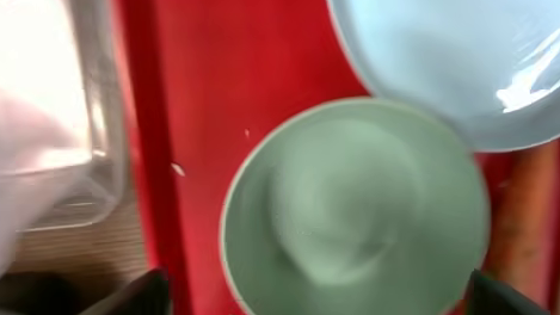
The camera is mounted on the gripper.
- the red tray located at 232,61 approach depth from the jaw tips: 12.5 cm.
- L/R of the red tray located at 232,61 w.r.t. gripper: Left.
